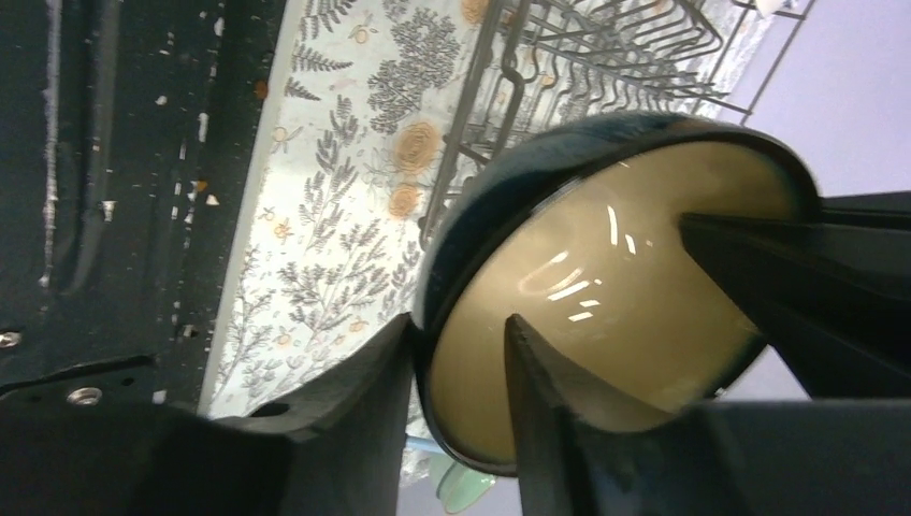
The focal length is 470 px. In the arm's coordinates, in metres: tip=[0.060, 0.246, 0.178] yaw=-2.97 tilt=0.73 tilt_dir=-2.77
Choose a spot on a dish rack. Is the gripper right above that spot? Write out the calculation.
Dish rack: at (577, 58)
Where the gripper would land: (241, 129)
Error right in the picture ≈ 0.293 m
Error up in the picture ≈ -0.030 m (measured in the arm's xy plane; from this camera angle, the point appears above the landing spot)
Picture right, in the arm's axes = (cos(yaw), sin(yaw)) = (cos(-2.97), sin(-2.97)) = (-0.985, -0.171)
Picture up, in the arm's axes = (-sin(yaw), cos(yaw)) = (0.171, -0.985)
Move = error right * picture right + error up * picture up = 0.293 * (-0.985, -0.171) + (-0.030) * (0.171, -0.985) = (-0.294, -0.021) m
New position = tip + move = (0.060, 0.246) + (-0.294, -0.021) = (-0.234, 0.225) m
Length of the move = sqrt((-0.294)^2 + (-0.021)^2) = 0.295 m
Lined up (within 0.02 m)? 0.295 >= 0.02, so no
